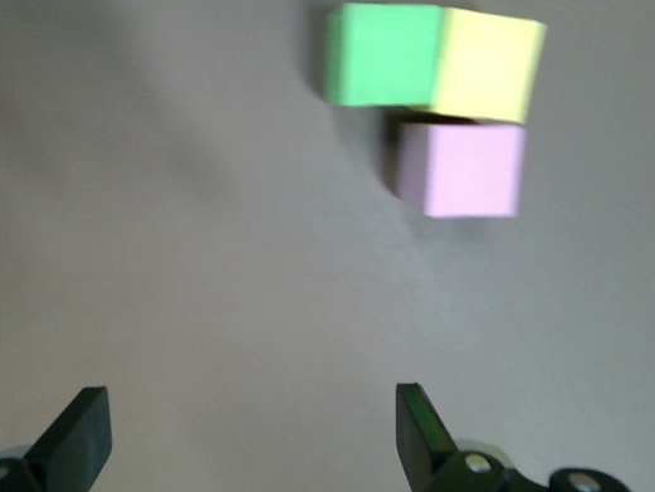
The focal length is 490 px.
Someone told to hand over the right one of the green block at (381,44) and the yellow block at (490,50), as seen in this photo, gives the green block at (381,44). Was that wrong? yes
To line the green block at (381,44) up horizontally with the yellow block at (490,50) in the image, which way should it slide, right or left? right
